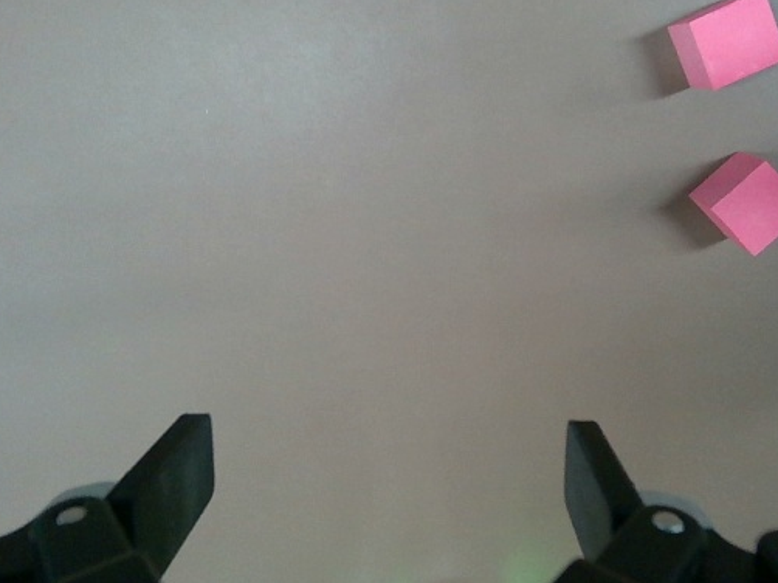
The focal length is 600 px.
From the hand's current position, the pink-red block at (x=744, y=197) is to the right.
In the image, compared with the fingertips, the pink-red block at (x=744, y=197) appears higher.
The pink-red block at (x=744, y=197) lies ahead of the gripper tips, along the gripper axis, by 34.8cm.
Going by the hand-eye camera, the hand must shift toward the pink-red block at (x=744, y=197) up.
